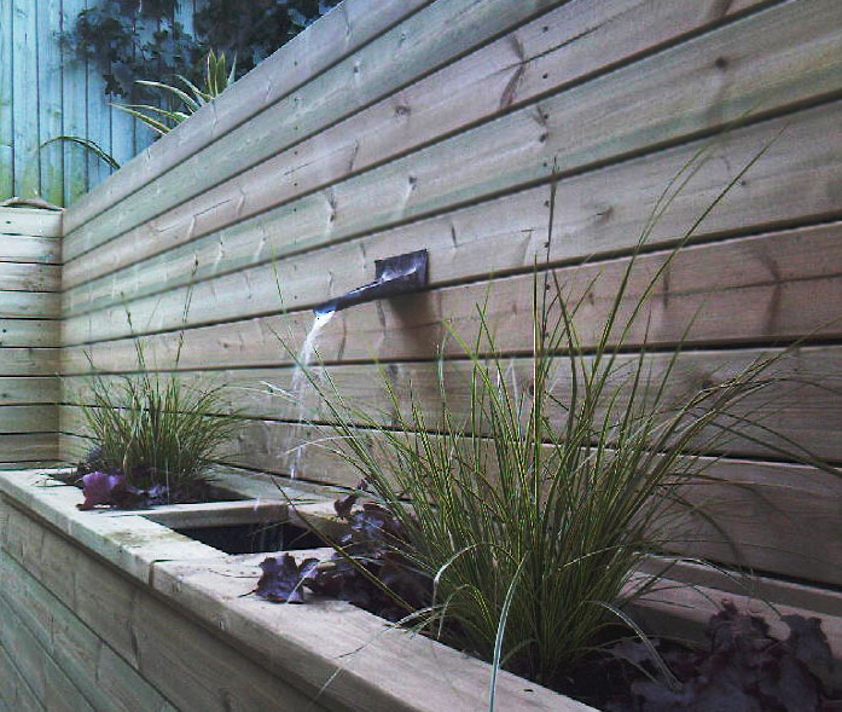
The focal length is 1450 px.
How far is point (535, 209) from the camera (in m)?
2.22
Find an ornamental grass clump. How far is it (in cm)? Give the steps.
Position in the image: (546, 468)
Edges: (406, 623), (749, 163)
Apparent span = √((749 − 406)² + (623 − 163)²) = 574 px
Actual span ≈ 72.3 cm
Distance from the camera = focal length × actual span / apparent span = 1450 × 72.3 / 574 = 182.6 cm
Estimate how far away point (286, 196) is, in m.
2.92
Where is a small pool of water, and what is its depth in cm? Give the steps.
Position in the image: (254, 537)
Edges: (175, 530), (324, 543)
Apparent span = √((324 − 175)² + (543 − 530)²) = 150 px
Actual span ≈ 27.6 cm
Distance from the camera = focal length × actual span / apparent span = 1450 × 27.6 / 150 = 266.8 cm
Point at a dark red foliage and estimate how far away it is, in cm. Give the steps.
Position in the image: (367, 565)
Edges: (267, 559), (431, 585)
Apparent span = √((431 − 267)² + (585 − 559)²) = 166 px
Actual span ≈ 22.7 cm
Distance from the camera = focal length × actual span / apparent span = 1450 × 22.7 / 166 = 198.3 cm
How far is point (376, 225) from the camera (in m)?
2.60
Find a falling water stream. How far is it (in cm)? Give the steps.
Position in the image: (302, 388)
Edges: (290, 475), (317, 313)
Apparent span = √((317 − 290)² + (475 − 313)²) = 164 px
Actual span ≈ 31.4 cm
Distance from the camera = focal length × actual span / apparent span = 1450 × 31.4 / 164 = 277.6 cm
